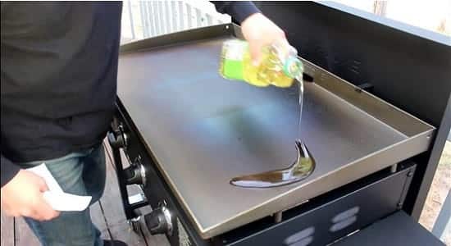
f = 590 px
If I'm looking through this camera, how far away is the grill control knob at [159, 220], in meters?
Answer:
1.4
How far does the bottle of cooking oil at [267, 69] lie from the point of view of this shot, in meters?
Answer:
1.5
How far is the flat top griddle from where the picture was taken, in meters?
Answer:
1.5
